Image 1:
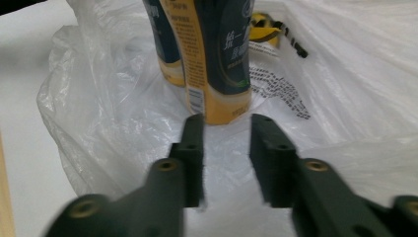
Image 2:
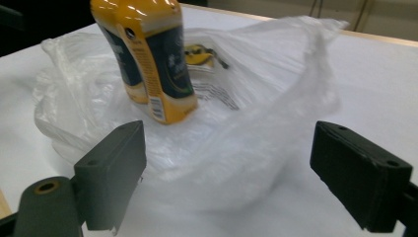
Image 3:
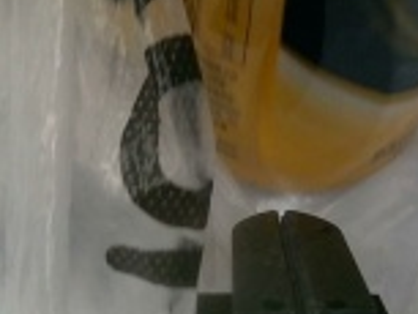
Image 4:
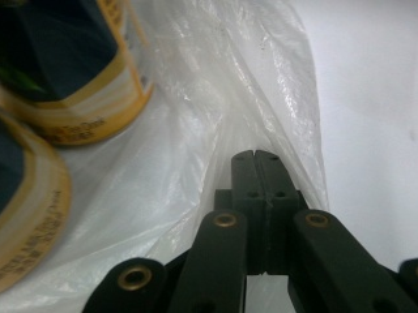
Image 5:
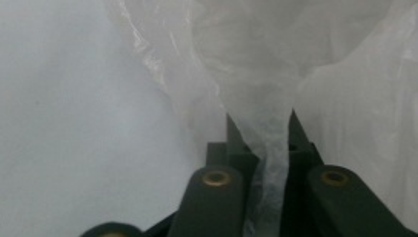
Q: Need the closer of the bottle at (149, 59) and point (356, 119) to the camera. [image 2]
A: The bottle at (149, 59)
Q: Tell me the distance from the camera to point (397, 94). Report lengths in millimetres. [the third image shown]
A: About 88mm
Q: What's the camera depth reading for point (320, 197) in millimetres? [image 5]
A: About 66mm
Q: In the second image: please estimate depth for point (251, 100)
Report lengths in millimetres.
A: About 272mm
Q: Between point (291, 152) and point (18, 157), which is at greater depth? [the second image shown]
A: Point (18, 157)
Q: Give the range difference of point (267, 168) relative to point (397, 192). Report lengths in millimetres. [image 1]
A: About -66mm
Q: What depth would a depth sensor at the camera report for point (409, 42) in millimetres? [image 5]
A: About 133mm
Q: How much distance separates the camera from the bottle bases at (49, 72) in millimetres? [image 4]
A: About 89mm
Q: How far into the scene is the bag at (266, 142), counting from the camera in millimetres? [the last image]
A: About 84mm
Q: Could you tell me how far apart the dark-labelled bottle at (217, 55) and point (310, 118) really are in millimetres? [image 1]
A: About 107mm
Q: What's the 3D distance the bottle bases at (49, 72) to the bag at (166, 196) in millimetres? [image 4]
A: About 52mm
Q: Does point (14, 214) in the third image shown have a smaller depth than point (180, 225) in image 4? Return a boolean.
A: False
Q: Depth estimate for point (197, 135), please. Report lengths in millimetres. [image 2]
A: About 240mm
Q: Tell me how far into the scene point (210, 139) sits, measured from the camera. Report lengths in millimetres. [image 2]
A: About 233mm
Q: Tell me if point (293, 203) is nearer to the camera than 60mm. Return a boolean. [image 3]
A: False
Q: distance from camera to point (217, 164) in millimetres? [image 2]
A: About 215mm
